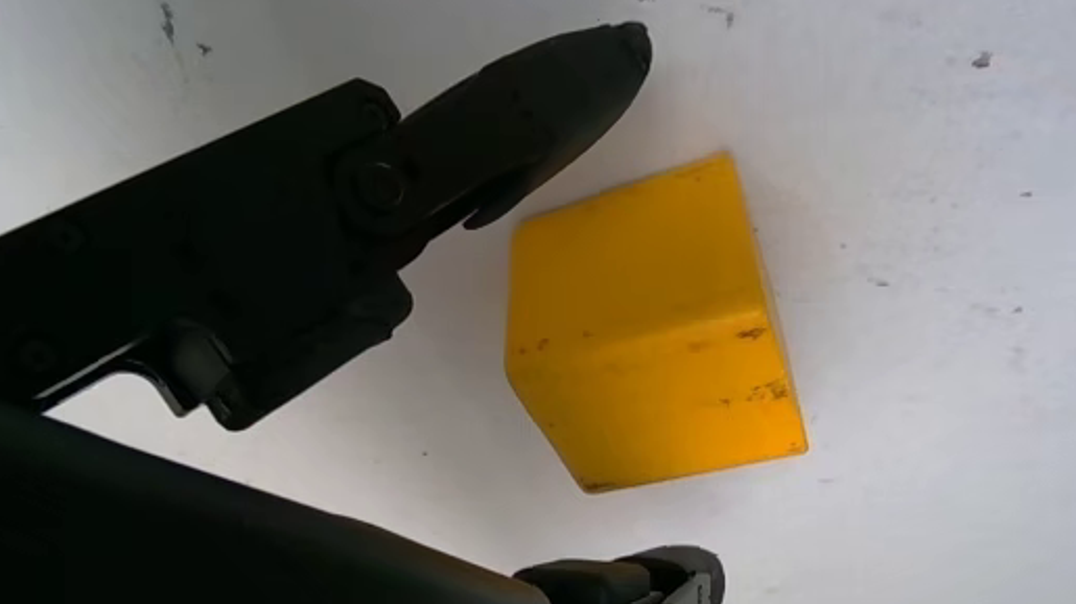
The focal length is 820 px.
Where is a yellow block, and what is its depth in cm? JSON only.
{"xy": [648, 373], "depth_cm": 15.0}
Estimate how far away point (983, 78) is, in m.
0.15
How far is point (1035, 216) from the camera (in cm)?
17.6
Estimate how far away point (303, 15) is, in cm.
15.6
